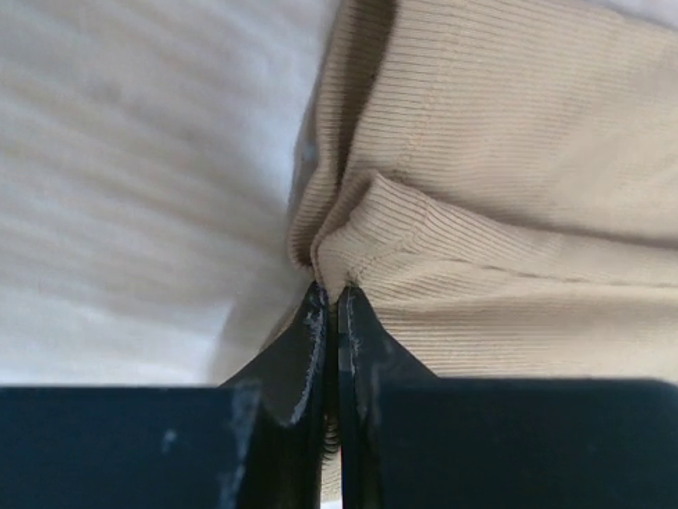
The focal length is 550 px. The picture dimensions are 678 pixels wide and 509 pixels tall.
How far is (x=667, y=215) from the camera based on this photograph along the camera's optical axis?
0.199m

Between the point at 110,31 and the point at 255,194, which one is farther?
the point at 255,194

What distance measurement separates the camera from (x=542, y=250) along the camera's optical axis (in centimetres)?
17.8

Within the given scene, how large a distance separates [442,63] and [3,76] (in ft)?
0.307

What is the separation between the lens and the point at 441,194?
0.497 ft

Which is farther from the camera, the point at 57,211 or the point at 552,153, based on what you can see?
the point at 552,153

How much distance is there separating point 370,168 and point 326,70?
0.089 ft

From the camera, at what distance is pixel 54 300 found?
126 mm

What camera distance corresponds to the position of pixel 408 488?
0.105 feet

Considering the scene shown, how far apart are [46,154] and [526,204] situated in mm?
131

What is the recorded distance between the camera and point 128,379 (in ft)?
0.474

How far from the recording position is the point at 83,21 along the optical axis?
0.102 m

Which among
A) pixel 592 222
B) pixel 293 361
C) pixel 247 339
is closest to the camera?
pixel 293 361

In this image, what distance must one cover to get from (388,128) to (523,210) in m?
0.060

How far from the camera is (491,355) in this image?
7.33 inches

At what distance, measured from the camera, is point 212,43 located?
0.113 m

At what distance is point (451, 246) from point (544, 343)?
6.4 cm

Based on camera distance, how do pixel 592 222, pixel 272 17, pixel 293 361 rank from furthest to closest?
pixel 592 222, pixel 272 17, pixel 293 361

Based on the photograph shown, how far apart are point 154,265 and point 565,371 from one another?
6.03 inches

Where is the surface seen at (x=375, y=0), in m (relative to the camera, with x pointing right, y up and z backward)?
(0.008, 0.057, -0.120)

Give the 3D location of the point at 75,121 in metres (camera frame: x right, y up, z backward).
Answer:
(-0.054, 0.027, -0.110)

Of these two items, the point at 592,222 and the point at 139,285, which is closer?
the point at 139,285

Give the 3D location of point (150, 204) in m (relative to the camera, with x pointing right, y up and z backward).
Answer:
(-0.043, 0.011, -0.124)
